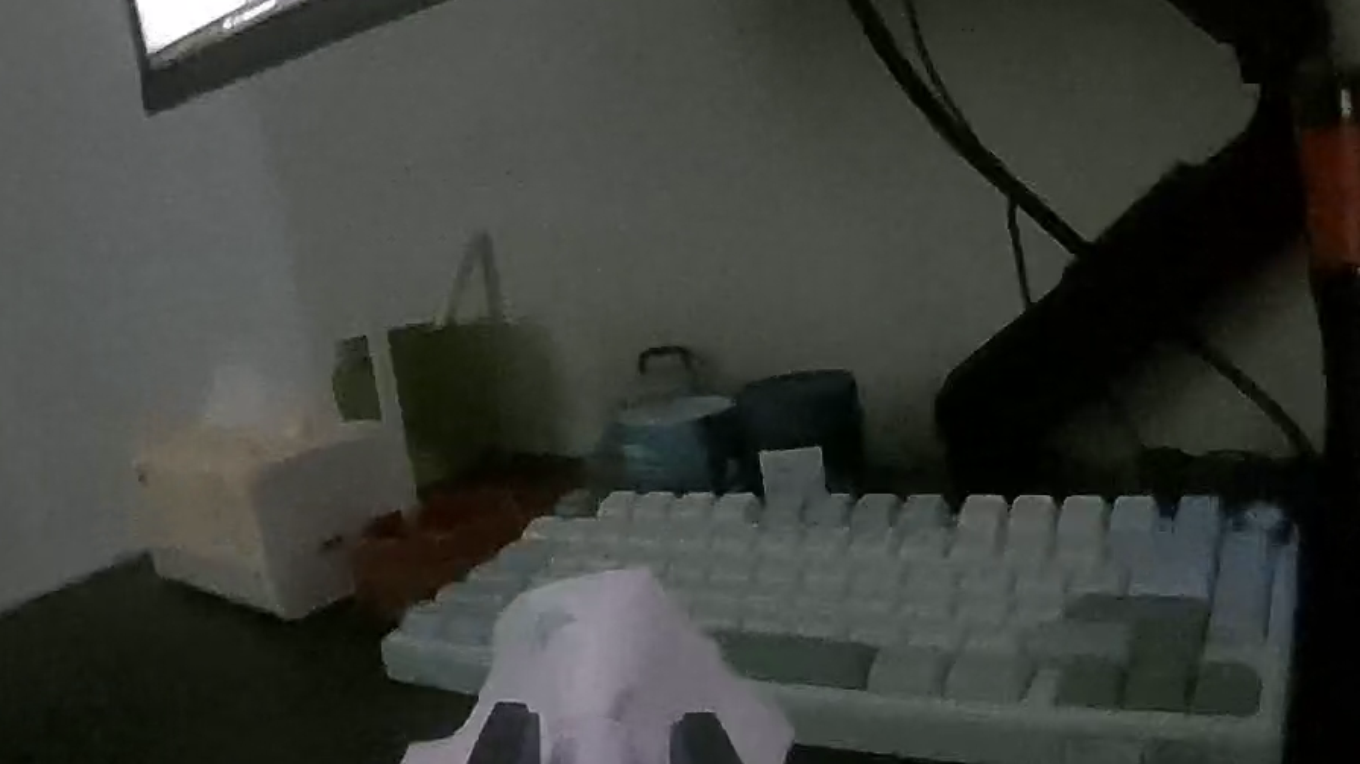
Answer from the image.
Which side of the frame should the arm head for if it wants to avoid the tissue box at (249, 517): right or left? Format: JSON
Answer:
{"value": "right"}
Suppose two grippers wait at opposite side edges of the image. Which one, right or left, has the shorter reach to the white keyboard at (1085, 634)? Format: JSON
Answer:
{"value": "right"}
